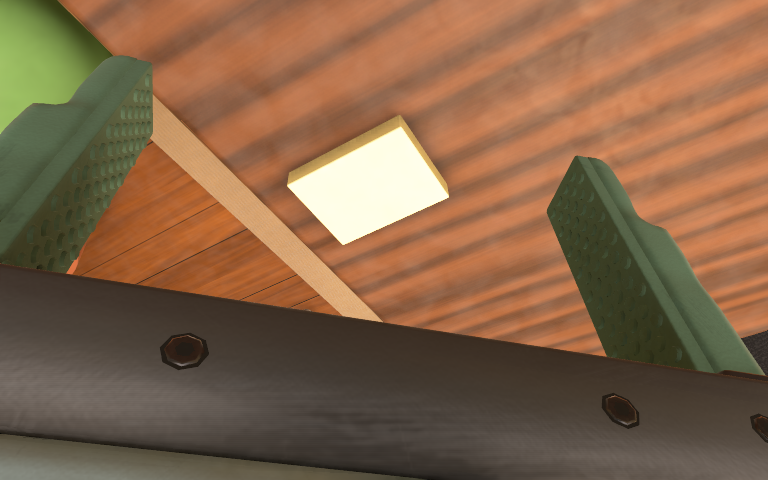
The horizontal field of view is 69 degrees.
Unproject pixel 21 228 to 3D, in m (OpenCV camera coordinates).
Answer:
(-0.054, -0.002, 0.084)

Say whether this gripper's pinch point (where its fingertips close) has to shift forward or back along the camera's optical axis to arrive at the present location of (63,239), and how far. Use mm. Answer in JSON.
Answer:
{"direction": "back", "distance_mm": 52}

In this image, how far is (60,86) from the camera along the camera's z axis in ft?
2.383

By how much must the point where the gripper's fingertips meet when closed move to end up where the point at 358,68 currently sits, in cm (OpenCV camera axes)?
(-1.8, -12.4, 34.0)

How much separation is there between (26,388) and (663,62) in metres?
0.550

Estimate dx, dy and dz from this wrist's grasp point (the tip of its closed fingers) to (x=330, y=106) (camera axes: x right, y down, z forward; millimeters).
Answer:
(-45, -97, 366)

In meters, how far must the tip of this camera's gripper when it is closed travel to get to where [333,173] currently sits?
0.398

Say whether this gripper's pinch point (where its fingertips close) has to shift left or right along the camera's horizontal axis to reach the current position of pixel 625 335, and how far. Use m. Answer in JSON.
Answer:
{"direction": "right", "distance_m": 0.054}

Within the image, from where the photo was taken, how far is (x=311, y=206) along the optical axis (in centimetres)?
57.3

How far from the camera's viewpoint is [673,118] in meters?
0.537

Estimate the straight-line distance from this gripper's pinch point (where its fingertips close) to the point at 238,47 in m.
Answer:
0.370

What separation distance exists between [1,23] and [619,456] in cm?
81.5

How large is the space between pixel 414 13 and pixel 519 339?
0.491 metres

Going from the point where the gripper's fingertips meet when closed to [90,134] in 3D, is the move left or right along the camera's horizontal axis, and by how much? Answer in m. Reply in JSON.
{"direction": "left", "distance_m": 0.051}

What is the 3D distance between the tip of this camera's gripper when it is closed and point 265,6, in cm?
35.2

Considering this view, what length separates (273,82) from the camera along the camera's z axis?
1.633 ft

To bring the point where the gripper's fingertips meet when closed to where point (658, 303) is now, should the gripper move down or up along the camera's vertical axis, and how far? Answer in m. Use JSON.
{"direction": "down", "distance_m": 0.038}

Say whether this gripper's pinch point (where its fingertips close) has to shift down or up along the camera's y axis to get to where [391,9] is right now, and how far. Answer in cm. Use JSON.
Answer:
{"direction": "up", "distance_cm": 16.0}

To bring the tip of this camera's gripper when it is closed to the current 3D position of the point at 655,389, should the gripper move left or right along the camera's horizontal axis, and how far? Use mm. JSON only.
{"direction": "right", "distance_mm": 38}

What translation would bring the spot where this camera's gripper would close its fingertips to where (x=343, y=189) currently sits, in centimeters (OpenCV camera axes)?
(-3.6, -2.4, 40.8)
